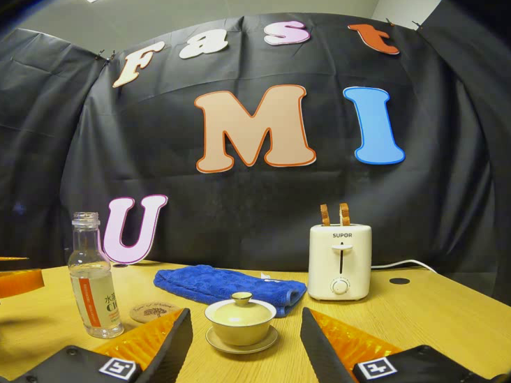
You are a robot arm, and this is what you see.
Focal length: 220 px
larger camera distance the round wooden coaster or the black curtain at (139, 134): The black curtain
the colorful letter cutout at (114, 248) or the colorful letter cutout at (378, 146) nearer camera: The colorful letter cutout at (378, 146)
